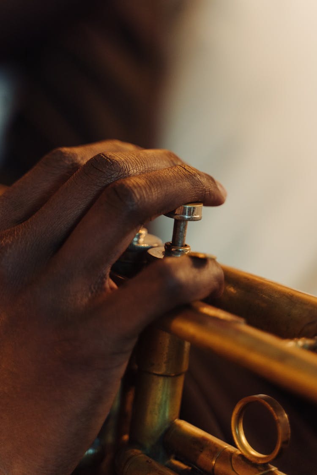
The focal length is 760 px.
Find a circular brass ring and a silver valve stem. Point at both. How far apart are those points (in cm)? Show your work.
Circular brass ring: at (278, 422), depth ≈ 27.9 cm
Silver valve stem: at (178, 232), depth ≈ 29.8 cm
Gap in the image plane ≈ 7.9 cm
Depth gap = 29.8 - 27.9 = 1.9 cm
Straight-line distance = √(gap in the image plane² + depth gap²) = √(7.9² + 1.9²) = 8.1 cm
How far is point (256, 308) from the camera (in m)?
0.309
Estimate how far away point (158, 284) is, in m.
0.257
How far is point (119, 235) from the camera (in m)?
0.274
